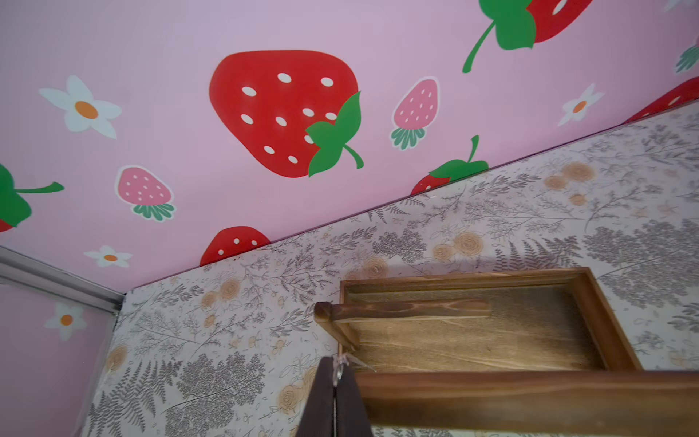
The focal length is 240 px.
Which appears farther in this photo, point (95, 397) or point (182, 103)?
point (95, 397)

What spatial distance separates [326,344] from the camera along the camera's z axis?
33.8 cm

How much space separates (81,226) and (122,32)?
0.302 metres

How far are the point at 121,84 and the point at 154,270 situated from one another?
0.345 m

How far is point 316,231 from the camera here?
1.444ft

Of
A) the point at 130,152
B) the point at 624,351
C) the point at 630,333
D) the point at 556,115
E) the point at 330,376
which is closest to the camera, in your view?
the point at 330,376

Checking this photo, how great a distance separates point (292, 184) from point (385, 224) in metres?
0.167

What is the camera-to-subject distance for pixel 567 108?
0.390 m

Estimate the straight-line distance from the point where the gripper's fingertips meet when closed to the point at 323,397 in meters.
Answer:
0.025

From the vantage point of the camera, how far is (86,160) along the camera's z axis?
1.019 feet

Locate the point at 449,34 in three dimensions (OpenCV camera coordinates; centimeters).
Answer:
(12.8, -21.0, 28.6)

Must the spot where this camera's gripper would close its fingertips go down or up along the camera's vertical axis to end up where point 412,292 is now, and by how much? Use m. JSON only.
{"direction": "down", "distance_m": 0.035}

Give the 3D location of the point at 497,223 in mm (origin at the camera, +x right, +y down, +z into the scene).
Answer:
(233, -4, 362)

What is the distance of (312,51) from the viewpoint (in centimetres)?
27.1

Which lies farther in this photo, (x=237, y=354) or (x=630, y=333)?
(x=237, y=354)

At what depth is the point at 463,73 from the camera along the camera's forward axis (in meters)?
0.323

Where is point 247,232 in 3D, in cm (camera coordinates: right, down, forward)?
(-17.6, 1.1, 45.9)

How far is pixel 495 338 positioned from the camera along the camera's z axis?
0.294 metres

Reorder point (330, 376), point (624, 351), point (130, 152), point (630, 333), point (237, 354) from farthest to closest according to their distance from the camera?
point (237, 354), point (130, 152), point (630, 333), point (624, 351), point (330, 376)

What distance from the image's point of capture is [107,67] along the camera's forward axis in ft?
0.808

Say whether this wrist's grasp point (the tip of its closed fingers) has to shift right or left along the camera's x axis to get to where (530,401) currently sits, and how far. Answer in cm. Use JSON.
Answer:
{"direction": "right", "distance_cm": 6.5}

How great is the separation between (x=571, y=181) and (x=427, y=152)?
21.3 centimetres

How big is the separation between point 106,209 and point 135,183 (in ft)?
0.246

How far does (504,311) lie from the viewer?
0.306 m

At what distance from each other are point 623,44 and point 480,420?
0.511m

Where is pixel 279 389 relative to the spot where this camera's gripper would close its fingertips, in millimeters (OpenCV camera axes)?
(-81, 151, 228)

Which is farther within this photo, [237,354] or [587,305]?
[237,354]
